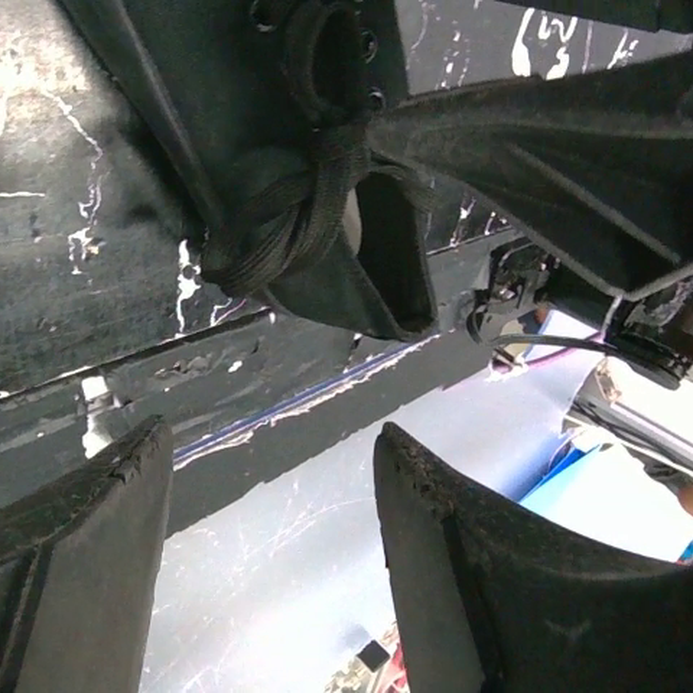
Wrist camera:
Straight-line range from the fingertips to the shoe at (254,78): 10 cm.
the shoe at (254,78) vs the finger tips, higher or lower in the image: Higher.
